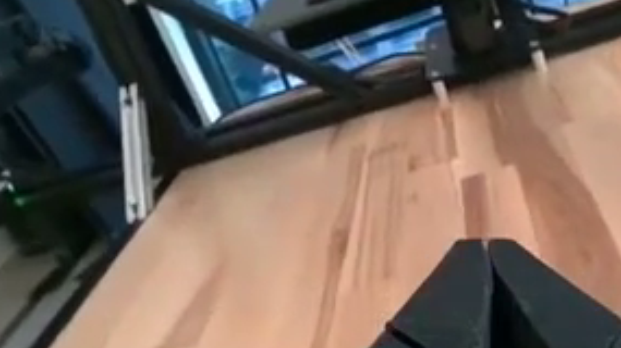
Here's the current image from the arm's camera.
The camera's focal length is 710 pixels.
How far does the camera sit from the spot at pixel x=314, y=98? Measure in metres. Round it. 0.82 metres
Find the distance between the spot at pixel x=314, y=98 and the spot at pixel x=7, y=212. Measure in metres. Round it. 0.39 metres
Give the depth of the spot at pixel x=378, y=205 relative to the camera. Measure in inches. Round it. 22 inches
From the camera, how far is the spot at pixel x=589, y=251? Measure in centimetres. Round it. 40 centimetres
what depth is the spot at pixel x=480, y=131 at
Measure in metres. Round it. 0.62 metres
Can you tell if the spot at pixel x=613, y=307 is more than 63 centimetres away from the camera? No
